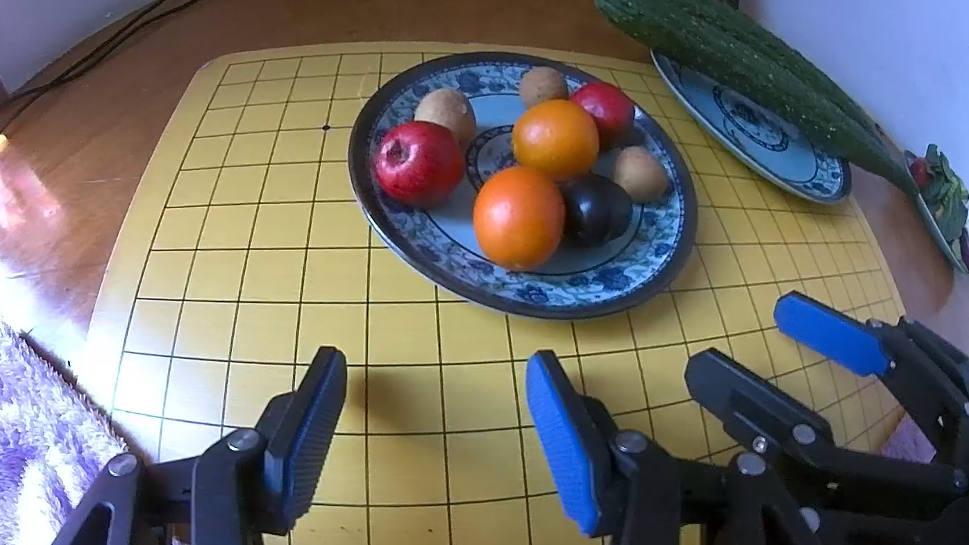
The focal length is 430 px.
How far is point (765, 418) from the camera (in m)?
0.084
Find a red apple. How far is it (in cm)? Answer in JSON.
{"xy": [417, 162], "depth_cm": 14.0}
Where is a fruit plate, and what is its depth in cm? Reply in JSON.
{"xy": [659, 253], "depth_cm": 14.9}
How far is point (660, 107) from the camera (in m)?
0.220
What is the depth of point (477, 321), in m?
0.142
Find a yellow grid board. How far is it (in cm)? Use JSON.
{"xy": [242, 260], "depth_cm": 14.9}
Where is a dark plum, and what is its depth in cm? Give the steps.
Pixel: (597, 207)
Endpoints: (594, 172), (601, 246)
Size in the image = sqrt((601 - 594)^2 + (246 - 172)^2) = 74 px
Physical size ≈ 2.6 cm
Depth = focal length * physical size / size in the image = 430 * 2.6 / 74 = 15.1 cm
